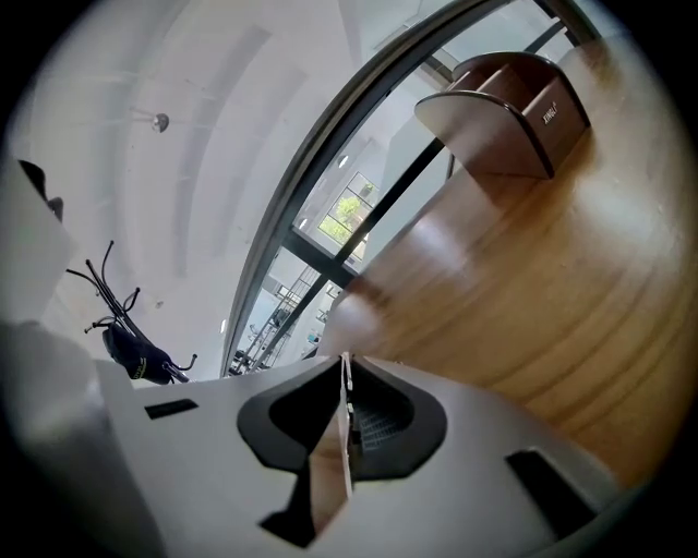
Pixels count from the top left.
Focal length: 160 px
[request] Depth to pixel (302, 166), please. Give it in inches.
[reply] around 13.6 inches
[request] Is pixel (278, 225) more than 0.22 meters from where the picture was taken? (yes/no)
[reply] yes
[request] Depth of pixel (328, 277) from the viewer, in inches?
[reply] around 19.6 inches
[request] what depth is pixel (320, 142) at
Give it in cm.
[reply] around 31.5 centimeters
